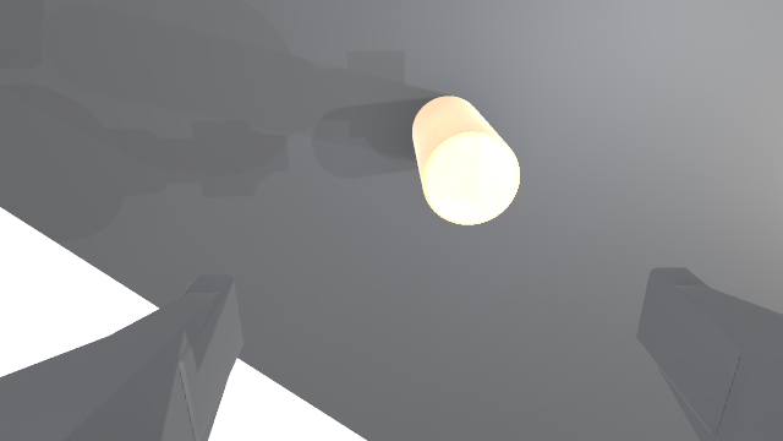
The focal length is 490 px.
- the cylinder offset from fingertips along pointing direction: 0.088m
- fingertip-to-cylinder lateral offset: 0.017m right
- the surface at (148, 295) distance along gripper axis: 0.173m
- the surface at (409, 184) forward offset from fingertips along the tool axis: 0.172m
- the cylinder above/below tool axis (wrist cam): 0.007m up
